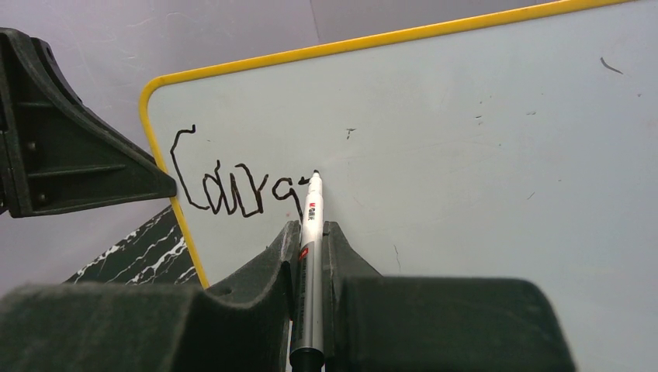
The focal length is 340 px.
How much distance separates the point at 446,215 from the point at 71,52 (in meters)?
0.505

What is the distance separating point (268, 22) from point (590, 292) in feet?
2.040

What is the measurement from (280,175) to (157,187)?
0.087 metres

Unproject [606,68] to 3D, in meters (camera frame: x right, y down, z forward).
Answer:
(0.137, -0.060, 0.164)

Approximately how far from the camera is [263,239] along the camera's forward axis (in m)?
0.245

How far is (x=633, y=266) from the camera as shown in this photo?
0.200 m

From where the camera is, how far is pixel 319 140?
0.208m

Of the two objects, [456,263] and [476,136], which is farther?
[456,263]

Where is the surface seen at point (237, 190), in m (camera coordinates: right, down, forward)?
(-0.064, 0.000, 0.232)

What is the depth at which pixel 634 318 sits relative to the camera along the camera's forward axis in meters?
0.214

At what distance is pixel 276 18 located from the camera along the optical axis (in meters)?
0.631

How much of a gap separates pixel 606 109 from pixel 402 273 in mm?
150

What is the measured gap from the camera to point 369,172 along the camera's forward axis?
0.210 metres

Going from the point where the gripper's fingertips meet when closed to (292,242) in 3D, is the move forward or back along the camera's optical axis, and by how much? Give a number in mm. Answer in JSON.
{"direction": "back", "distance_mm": 36}

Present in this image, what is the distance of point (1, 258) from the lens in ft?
1.513

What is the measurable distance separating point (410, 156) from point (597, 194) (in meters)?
0.106

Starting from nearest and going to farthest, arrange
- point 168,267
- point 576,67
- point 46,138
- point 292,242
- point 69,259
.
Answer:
point 292,242 < point 576,67 < point 46,138 < point 168,267 < point 69,259

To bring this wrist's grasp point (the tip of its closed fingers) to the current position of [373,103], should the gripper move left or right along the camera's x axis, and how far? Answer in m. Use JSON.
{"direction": "right", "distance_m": 0.033}

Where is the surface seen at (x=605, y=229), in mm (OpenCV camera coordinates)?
(161, 24, 194)

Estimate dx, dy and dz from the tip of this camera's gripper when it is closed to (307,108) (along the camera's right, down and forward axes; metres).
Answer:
(-0.005, -0.066, 0.052)

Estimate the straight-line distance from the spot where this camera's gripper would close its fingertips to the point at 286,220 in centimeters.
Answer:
8.9

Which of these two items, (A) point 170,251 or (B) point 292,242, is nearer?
(B) point 292,242

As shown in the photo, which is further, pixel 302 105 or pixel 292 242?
pixel 302 105

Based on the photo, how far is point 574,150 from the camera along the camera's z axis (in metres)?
0.181

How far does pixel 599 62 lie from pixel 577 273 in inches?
4.95

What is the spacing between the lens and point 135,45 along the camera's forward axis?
481 millimetres

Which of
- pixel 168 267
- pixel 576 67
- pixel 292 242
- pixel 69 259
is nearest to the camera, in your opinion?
pixel 292 242
